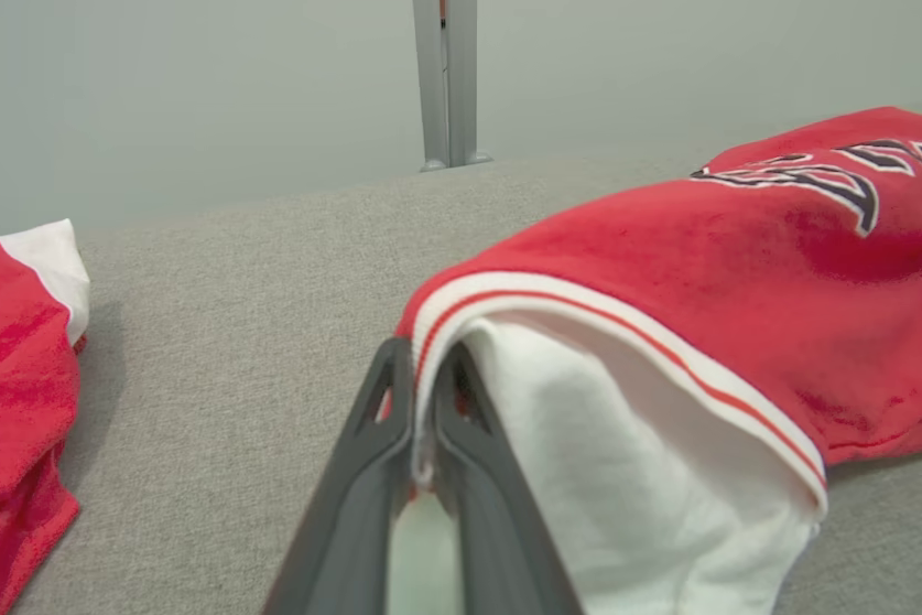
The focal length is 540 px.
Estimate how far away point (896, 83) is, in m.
0.795
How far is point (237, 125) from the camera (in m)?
0.642
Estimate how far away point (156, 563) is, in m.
0.181
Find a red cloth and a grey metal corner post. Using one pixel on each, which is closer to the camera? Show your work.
Red cloth: pixel (874, 261), depth ≈ 18.2 cm
Grey metal corner post: pixel (443, 35), depth ≈ 63.4 cm
Depths: 18.2 < 63.4
Closer to the camera: red cloth
